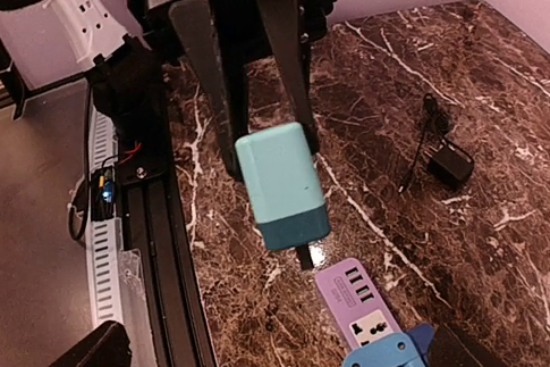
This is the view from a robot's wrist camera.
To get to the teal plug, what vertical direction in the photo does the purple power strip need to move in?
A) down B) up
Answer: B)
For the purple power strip, the stationary target, which direction must the teal plug be moved horizontally in the image?
A) left B) right
Answer: B)
Destination is the purple power strip. Moving the teal plug there: closer to the camera or farther from the camera?
A) closer B) farther
Answer: B)
